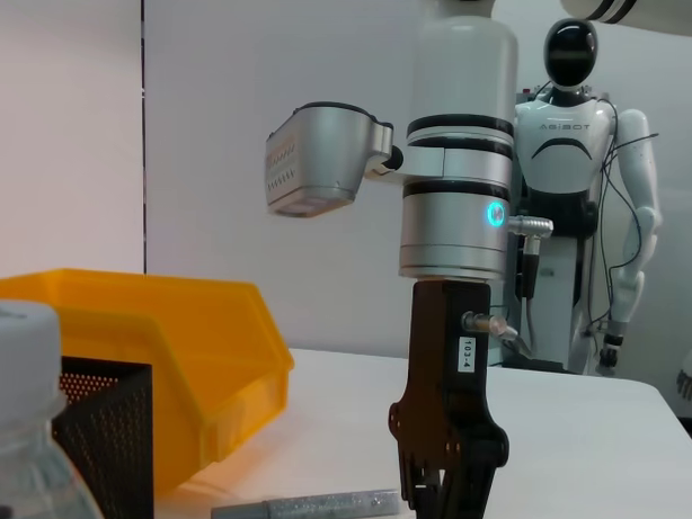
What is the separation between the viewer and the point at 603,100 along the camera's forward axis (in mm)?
2212

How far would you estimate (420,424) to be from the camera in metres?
0.350

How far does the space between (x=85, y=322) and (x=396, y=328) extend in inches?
17.46

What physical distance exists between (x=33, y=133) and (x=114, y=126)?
5.05 inches

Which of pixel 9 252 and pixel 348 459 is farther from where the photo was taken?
pixel 9 252

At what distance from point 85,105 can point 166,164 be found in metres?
0.128

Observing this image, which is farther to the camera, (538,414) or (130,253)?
(130,253)

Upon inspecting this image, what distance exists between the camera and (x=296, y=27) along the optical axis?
785 millimetres

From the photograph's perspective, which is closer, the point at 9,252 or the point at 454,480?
the point at 454,480

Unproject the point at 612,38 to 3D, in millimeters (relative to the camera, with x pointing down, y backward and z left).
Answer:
(-790, -2485, -951)

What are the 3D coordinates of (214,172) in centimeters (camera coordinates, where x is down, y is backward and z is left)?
(-10.4, -82.1, 15.7)

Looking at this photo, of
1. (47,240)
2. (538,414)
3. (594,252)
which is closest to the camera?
(538,414)

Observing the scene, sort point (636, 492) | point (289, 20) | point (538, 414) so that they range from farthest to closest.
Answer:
point (289, 20)
point (538, 414)
point (636, 492)

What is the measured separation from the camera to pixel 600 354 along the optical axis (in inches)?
88.72

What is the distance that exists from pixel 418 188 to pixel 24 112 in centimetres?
46.1

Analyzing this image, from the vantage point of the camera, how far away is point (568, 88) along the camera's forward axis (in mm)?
2130

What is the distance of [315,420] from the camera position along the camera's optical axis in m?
0.571

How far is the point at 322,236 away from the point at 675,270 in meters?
2.157

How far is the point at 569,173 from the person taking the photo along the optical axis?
2207 millimetres

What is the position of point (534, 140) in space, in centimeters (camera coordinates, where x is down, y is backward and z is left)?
(-38.1, -220.2, -60.1)

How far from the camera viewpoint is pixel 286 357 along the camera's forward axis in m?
0.521

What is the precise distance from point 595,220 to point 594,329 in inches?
14.34

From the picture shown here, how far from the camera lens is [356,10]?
770mm
